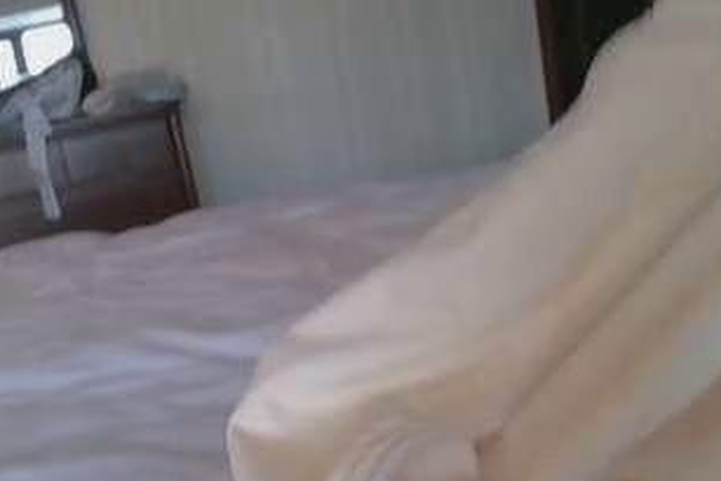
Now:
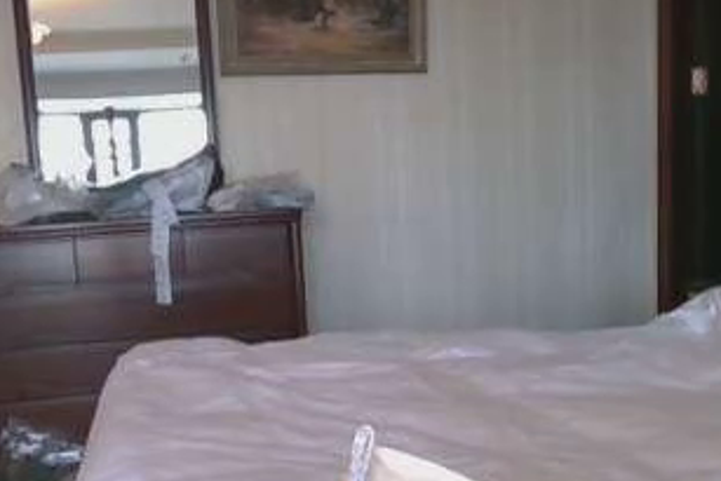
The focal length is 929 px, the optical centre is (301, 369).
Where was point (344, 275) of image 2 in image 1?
[237, 165]
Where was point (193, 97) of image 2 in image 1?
[59, 7]
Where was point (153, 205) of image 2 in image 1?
[24, 117]
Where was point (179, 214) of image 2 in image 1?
[53, 123]
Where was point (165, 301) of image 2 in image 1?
[54, 216]
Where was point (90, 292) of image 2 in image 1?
out of view
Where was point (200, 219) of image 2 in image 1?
[76, 125]
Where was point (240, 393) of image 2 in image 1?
[79, 274]
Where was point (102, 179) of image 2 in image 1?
out of view
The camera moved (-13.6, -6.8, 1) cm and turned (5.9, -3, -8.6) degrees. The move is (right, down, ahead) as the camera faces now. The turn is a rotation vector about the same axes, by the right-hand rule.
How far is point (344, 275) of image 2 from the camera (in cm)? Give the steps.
In image 1: (237, 165)
Lens distortion: small
Corrected for the turn = (237, 165) rotated by (-5.9, 3, 8.6) degrees = (310, 260)
Disparity in x = 310 - 344 = -34 px
Pixels from centre = 310 - 301 = 9 px
Depth = (focal length * move right - pixels from centre * move ahead) / disparity = (929 * (-13.6) - 9 * 1) / (-34) = (-12634.4 - 9) / (-34) = -12643.4 / (-34) = 371.9 cm
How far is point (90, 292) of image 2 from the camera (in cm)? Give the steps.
In image 1: out of view, so can't triangulate
Depth: about 309.8 cm
